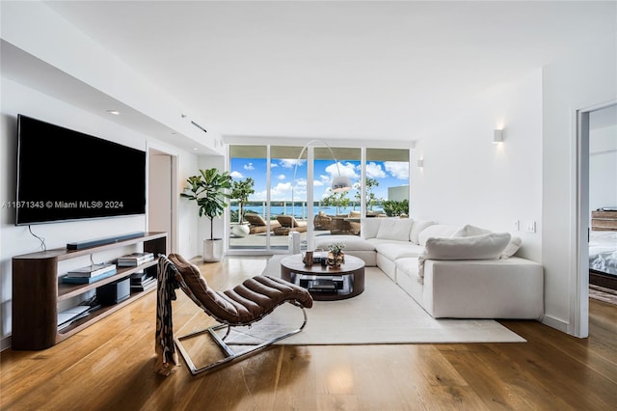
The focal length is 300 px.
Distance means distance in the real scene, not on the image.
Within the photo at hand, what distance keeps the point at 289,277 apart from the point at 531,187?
9.48 feet

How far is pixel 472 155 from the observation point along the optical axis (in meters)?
4.39

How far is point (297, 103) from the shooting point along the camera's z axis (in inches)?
168

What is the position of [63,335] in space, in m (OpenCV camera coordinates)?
(-2.05, 1.08, 2.54)

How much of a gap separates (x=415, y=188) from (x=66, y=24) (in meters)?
6.10

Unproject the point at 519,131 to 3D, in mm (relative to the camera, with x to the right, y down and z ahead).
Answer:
(2378, -833, 3439)

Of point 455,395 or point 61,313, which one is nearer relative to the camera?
point 455,395

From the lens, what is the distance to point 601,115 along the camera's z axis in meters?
4.47

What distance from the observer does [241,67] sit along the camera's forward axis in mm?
3104

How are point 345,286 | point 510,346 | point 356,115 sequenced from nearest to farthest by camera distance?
1. point 510,346
2. point 345,286
3. point 356,115

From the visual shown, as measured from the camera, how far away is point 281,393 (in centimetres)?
188

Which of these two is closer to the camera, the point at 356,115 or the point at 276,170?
the point at 356,115

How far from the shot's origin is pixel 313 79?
3.41m

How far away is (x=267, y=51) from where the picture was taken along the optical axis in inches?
109

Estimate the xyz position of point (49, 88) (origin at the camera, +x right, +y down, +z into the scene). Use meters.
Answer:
(-2.19, -0.99, 2.58)

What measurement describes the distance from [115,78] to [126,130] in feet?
4.17

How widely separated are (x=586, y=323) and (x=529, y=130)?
6.35 ft

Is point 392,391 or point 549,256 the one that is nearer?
point 392,391

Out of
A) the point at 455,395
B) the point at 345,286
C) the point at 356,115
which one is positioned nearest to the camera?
the point at 455,395

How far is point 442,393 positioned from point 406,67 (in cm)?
283

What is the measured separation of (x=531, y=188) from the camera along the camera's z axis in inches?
126

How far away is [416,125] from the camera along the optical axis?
5488mm

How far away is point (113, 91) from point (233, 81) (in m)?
1.22
